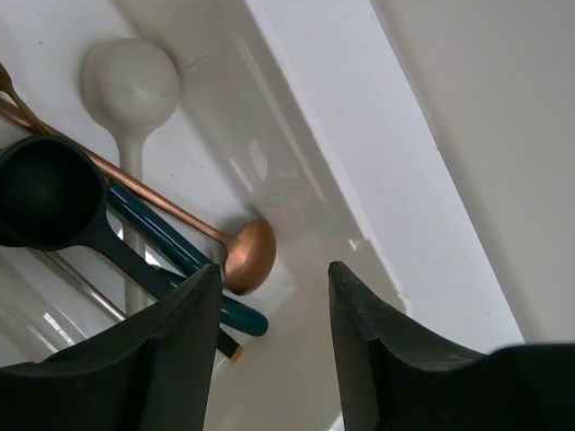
[request] Now find how far the surface at [441, 33] is from the surface at [379, 81].
[reply] That's roughly 57 mm.
[request] Where along the depth axis is the surface at [84, 303], counting from the camera?
[reply] The surface at [84, 303] sits about 219 mm away.
[request] what depth is the surface at [441, 33] at
[reply] 323 mm, roughly.
